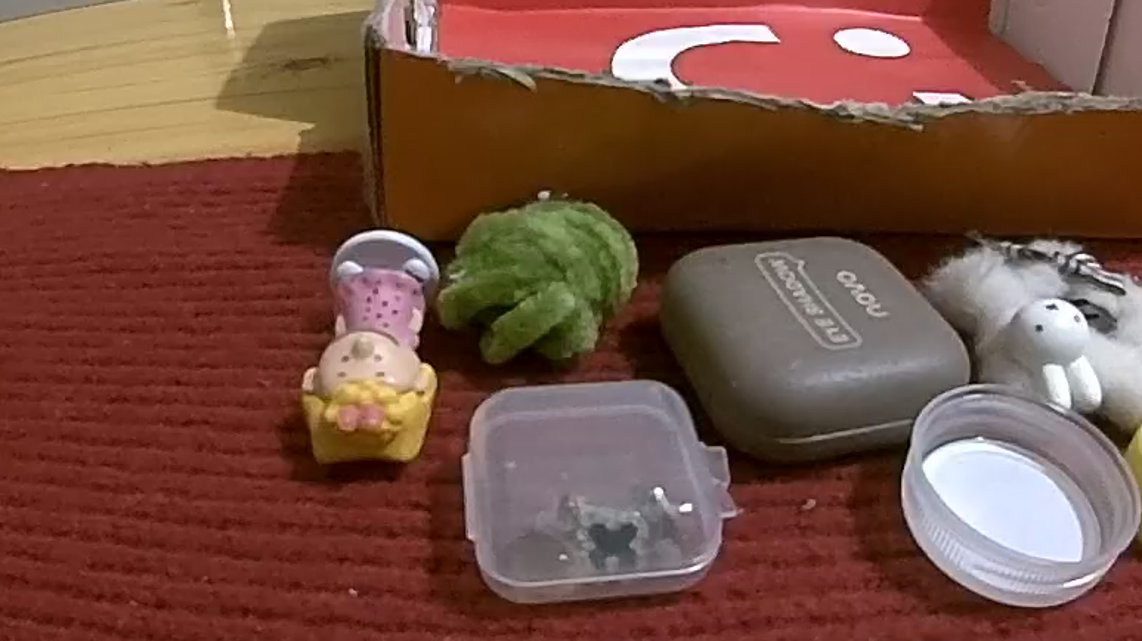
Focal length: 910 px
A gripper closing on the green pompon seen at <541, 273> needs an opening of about 3.0 centimeters.
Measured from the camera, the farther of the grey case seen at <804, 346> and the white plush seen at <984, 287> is the white plush.
